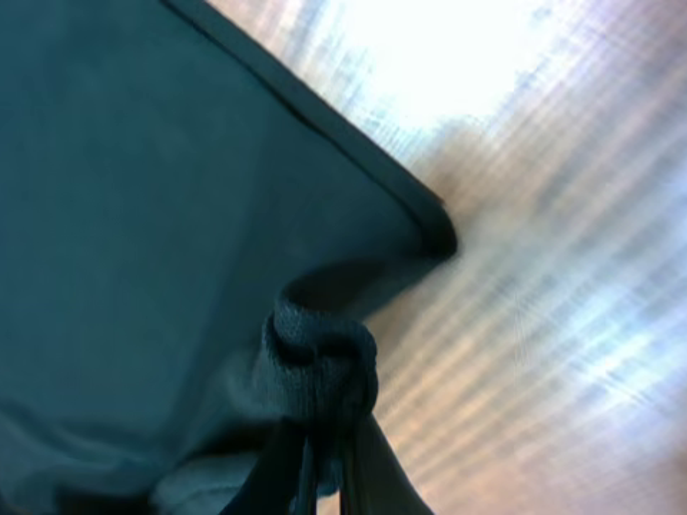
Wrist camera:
farther item, the surface at (146, 110) vs the surface at (344, 66): the surface at (146, 110)
more remote of the surface at (347, 404) and the surface at (677, 312): the surface at (677, 312)
the surface at (566, 35) depth estimate: 12.5 cm
measured depth of the surface at (686, 372): 15.5 cm
the surface at (414, 255) depth (from camera): 16.9 cm
